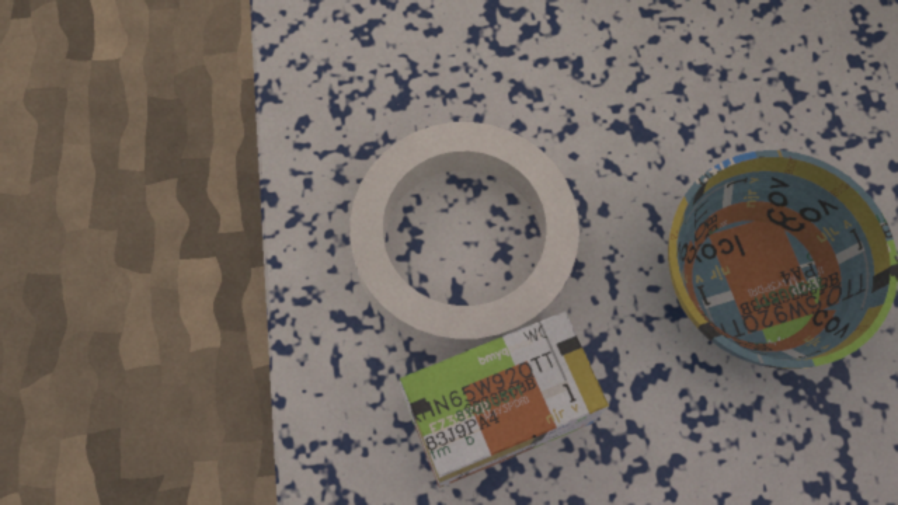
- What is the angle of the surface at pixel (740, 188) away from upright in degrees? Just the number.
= 24
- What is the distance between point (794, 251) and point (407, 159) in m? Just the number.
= 0.192
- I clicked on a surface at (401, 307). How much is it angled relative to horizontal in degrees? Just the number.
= 1
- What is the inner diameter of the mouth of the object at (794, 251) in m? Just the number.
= 0.094
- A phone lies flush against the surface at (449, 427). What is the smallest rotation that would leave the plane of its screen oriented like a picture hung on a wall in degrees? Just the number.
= 90
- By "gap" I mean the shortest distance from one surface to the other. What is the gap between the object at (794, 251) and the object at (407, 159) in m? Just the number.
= 0.041
